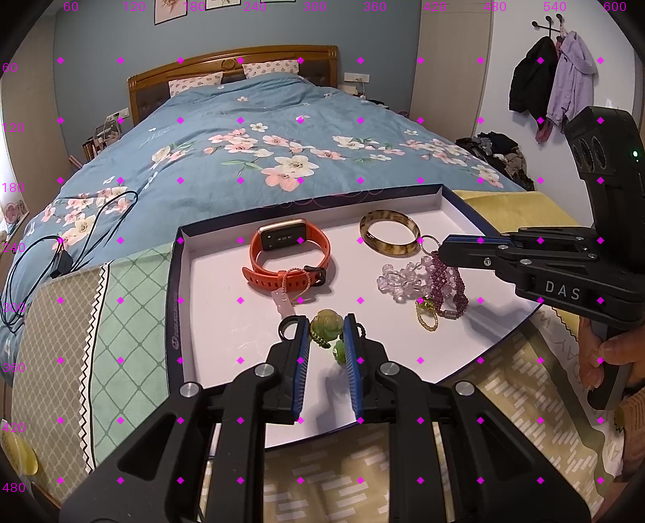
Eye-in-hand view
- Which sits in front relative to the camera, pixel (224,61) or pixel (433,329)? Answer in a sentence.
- Measured from the camera, the closer of pixel (224,61) and pixel (433,329) is pixel (433,329).
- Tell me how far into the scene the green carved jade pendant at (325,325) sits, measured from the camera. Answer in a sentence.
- In camera coordinates, the green carved jade pendant at (325,325) has a depth of 122 mm.
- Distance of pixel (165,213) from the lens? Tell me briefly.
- The picture puts pixel (165,213) at a depth of 350 mm.
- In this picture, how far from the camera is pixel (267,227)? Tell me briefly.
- The distance between the lens and pixel (267,227) is 204 mm.
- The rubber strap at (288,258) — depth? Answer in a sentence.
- The camera is separated from the rubber strap at (288,258) by 215 mm.
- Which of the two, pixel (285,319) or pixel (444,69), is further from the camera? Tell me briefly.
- For pixel (285,319) versus pixel (444,69), the deeper object is pixel (444,69).
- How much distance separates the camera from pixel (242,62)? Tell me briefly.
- Pixel (242,62) sits 1417 mm from the camera.
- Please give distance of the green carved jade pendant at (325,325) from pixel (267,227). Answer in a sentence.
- The segment joining the green carved jade pendant at (325,325) and pixel (267,227) has a length of 112 mm.
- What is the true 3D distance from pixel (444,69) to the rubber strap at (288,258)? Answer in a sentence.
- Measured point to point, pixel (444,69) and the rubber strap at (288,258) are 2426 mm apart.
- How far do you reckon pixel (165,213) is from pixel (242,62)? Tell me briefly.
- Pixel (165,213) and pixel (242,62) sit about 1873 mm from each other.
